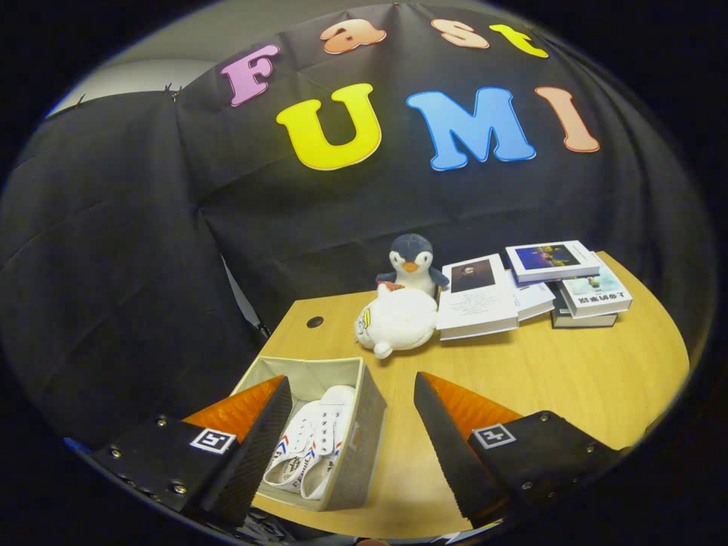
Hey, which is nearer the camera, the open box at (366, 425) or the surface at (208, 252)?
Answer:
open box at (366, 425)
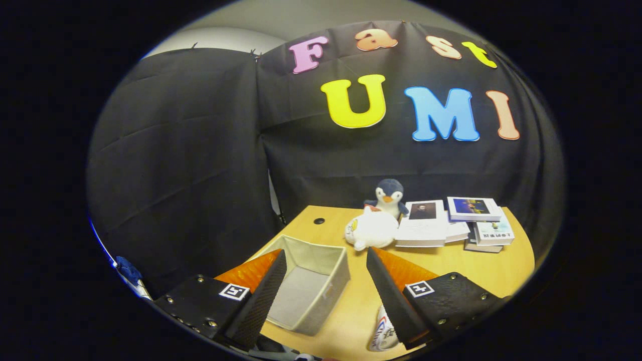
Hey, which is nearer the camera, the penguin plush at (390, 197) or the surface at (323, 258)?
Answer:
surface at (323, 258)
